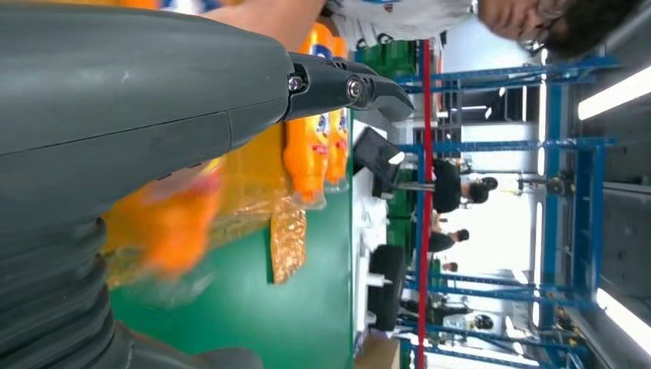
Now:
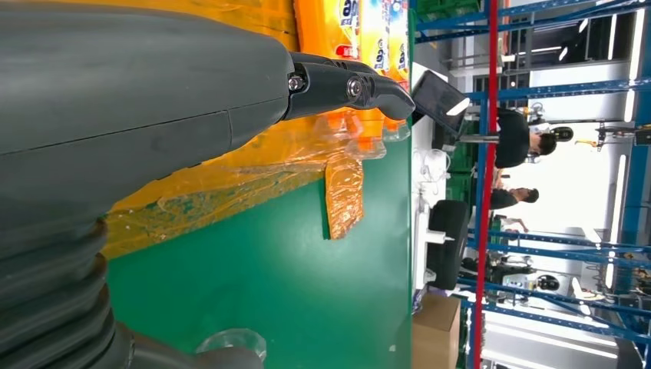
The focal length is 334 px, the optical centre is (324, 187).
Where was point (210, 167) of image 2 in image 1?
[164, 216]
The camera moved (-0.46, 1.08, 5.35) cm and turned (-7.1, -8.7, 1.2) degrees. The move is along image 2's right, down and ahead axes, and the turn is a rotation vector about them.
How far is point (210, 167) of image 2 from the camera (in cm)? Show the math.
In image 1: (164, 216)
Lens distortion: small
With the camera's turn undone = (164, 216) rotated by (7.1, 8.7, -1.2) degrees = (223, 177)
Shift in x = 223 - 210 = 13 px
Pixels from centre = 223 - 324 = -101 px
Depth = (focal length * move right - pixels from centre * move ahead) / shift = (334 * (-0.46) - (-101) * 5.35) / 13 = (-153.64 - (-540.35)) / 13 = 386.71 / 13 = 29.7 cm
